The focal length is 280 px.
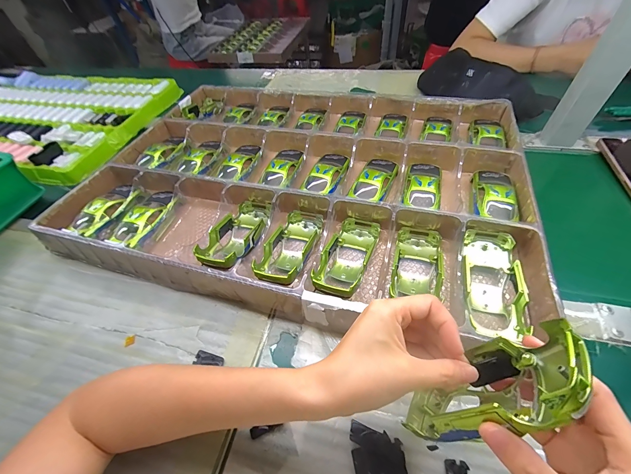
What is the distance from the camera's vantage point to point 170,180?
48.0 cm

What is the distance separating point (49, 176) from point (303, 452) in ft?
2.219

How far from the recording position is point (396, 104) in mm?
558

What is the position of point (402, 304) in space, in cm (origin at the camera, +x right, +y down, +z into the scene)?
(6.3, 4.9, 20.1)

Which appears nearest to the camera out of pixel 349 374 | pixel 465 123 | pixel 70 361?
pixel 349 374

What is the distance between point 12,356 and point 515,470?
1.611ft

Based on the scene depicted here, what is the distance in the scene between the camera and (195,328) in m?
0.324

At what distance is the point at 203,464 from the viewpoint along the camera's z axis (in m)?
0.245

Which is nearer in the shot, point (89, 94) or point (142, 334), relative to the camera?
point (142, 334)

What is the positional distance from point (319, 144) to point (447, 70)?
1.188 ft

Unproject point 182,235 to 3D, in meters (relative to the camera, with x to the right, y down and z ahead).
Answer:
(-0.209, -0.002, 0.433)

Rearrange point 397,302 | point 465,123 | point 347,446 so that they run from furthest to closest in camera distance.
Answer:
point 465,123, point 347,446, point 397,302

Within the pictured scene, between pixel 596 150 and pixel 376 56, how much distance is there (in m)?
2.129

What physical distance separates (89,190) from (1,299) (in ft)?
0.616

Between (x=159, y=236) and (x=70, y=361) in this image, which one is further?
(x=159, y=236)

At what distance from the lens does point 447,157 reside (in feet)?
1.405

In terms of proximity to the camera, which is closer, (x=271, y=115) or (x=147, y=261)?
(x=147, y=261)

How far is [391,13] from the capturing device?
1.777 m

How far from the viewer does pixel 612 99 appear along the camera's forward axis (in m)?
0.626

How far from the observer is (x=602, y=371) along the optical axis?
0.963 ft

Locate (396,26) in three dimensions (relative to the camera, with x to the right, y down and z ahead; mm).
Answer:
(534, -1394, 1830)

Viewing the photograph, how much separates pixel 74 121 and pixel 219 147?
0.437 metres

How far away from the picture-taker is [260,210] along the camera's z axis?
428mm
